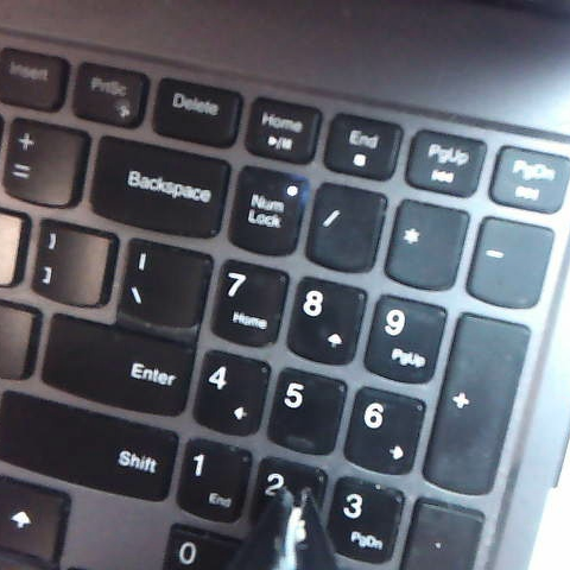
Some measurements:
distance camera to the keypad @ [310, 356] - 4 inches
